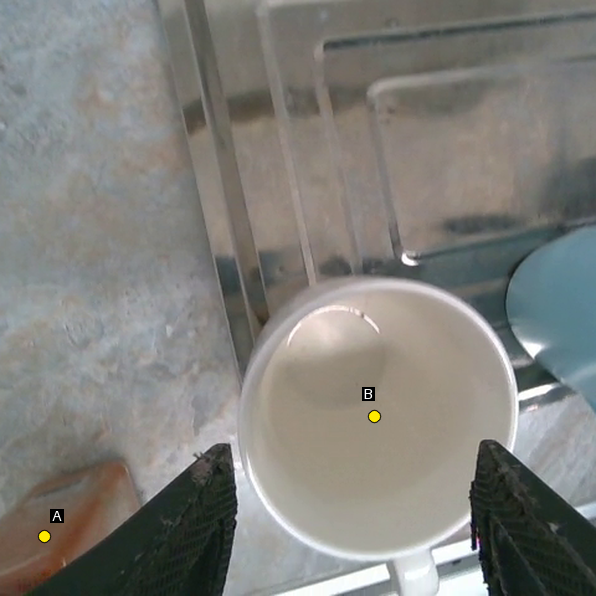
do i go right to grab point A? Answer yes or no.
No.
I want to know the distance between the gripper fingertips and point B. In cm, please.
11.7 cm.
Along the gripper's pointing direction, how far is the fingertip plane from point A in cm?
3.4 cm.
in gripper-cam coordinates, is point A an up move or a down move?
Down.
